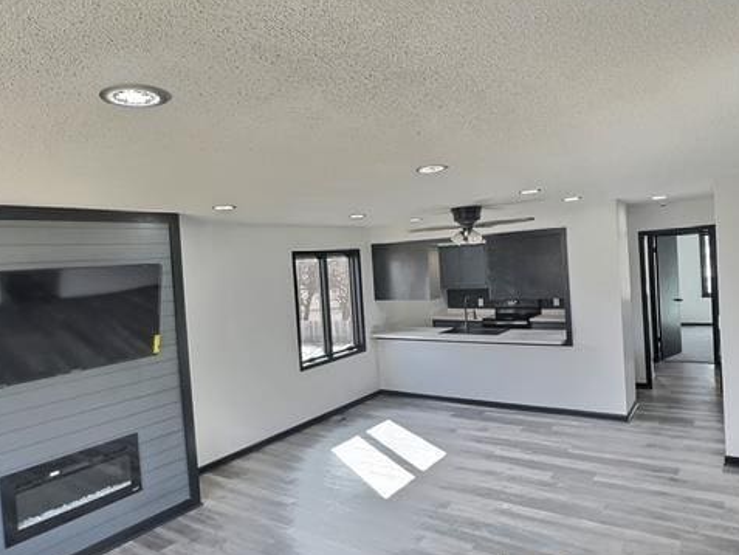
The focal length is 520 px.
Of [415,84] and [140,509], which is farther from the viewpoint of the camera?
[140,509]

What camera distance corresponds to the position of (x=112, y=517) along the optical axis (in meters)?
3.45

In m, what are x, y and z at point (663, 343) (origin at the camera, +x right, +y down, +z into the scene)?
(4.26, 0.95, 7.58)

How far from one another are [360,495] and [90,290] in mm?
2424

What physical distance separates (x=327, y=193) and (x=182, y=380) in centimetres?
191

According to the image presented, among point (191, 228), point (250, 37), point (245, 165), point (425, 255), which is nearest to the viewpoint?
point (250, 37)

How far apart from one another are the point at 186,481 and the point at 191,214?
204 cm

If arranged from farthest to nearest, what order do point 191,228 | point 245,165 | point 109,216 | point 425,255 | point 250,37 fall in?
point 425,255, point 191,228, point 109,216, point 245,165, point 250,37

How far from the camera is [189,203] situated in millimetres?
3342

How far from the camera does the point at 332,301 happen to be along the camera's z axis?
627cm

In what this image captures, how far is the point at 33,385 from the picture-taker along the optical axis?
308 centimetres

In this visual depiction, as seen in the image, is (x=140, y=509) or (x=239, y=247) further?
(x=239, y=247)

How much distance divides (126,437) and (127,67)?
123 inches

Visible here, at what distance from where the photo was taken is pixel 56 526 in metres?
3.18

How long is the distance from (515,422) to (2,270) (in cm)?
466

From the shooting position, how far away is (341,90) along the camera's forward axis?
4.51 ft

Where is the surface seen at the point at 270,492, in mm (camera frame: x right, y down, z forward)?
(-789, 1703, 4096)

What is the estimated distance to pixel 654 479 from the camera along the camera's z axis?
12.8ft

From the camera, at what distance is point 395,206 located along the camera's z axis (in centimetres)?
425

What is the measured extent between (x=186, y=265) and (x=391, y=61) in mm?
3566

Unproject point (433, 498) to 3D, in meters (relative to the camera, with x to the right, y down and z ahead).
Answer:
(0.47, 1.63, 3.82)

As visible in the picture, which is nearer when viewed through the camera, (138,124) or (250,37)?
(250,37)

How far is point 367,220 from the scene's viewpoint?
5551 mm
